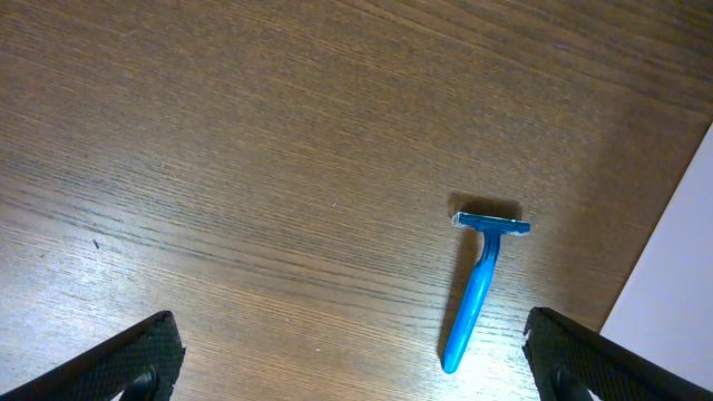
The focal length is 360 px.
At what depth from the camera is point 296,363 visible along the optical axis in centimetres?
25.1

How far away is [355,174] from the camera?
20.7cm

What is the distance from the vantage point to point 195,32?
0.606 feet

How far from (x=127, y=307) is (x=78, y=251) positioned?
0.156 feet

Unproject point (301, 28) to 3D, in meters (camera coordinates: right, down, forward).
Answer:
(-0.029, -0.088, 0.183)

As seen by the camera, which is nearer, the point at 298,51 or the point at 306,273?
the point at 298,51

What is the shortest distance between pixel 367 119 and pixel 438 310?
13.0 cm

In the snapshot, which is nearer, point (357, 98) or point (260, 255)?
point (357, 98)

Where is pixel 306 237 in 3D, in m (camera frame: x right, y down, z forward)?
(-0.031, 0.022, 0.220)

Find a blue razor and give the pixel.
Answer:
(479,283)

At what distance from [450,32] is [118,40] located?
0.563 ft

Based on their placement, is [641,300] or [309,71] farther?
[641,300]

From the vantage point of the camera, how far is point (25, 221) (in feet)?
0.723

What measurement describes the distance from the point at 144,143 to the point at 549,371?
217 mm

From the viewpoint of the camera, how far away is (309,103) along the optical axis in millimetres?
195

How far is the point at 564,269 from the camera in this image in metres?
0.223

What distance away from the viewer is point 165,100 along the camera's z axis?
196 millimetres

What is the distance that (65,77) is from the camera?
0.193 meters
